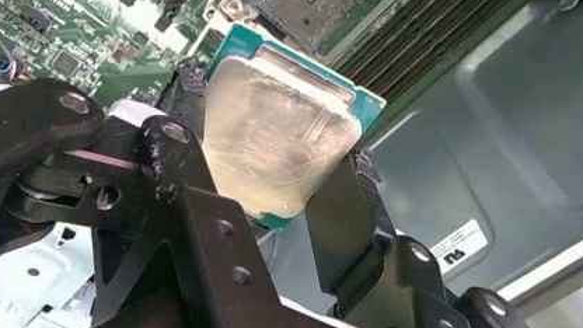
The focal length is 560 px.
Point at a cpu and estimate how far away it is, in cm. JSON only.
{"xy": [275, 132], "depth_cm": 14.4}
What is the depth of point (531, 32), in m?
0.277
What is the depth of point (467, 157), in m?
0.260
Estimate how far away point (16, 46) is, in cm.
30.2
